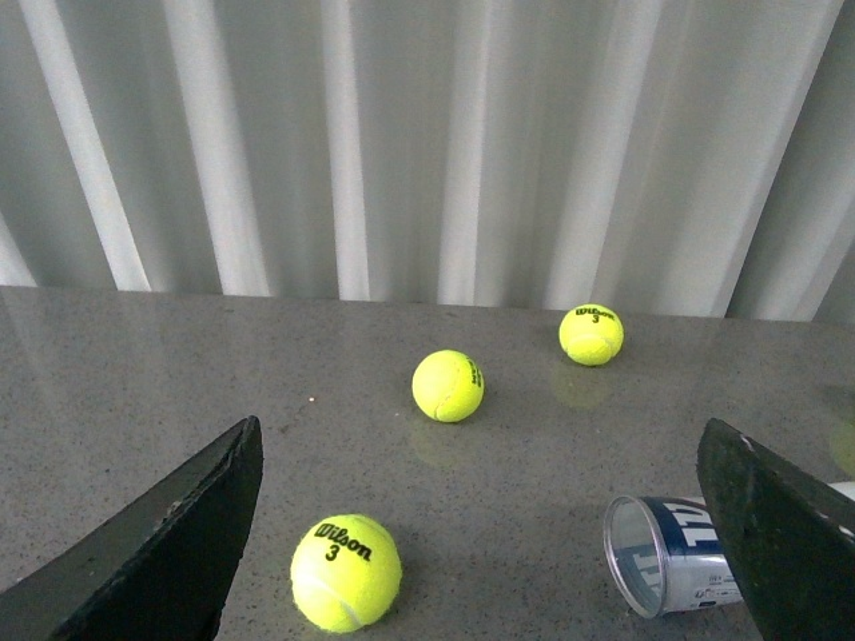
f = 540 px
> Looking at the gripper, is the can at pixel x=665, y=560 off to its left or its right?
The answer is right.
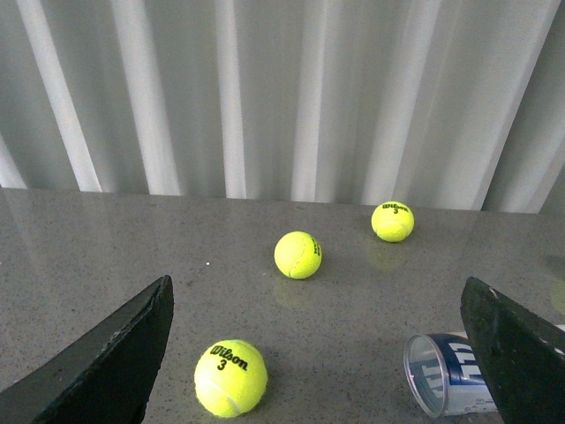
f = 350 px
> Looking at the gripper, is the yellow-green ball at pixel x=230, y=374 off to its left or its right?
The answer is left.
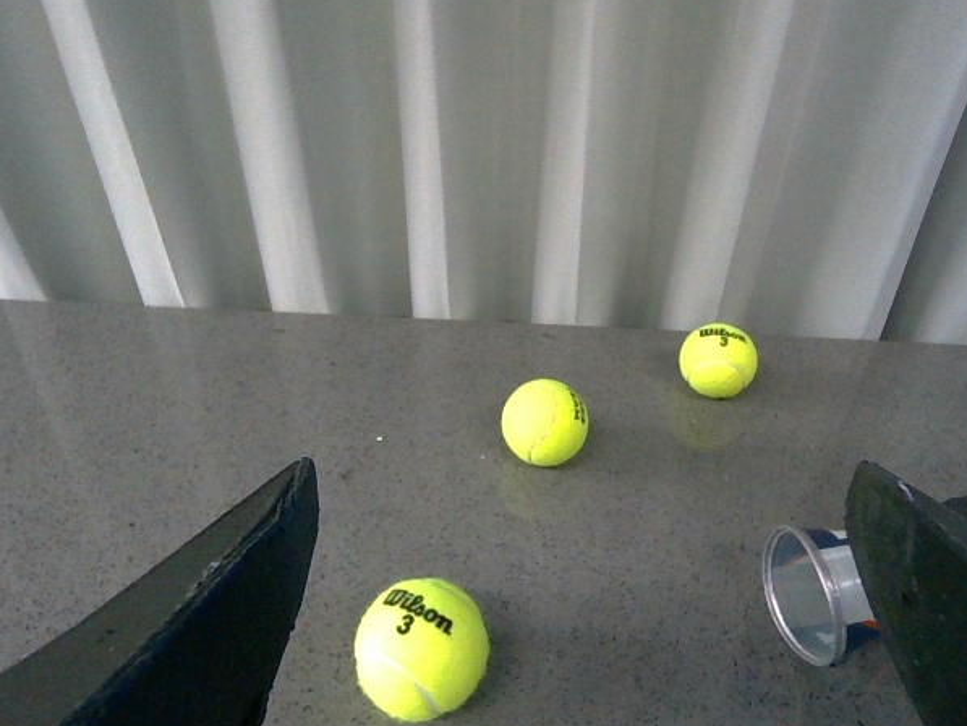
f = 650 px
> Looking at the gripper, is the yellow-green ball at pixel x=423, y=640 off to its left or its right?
The answer is left.
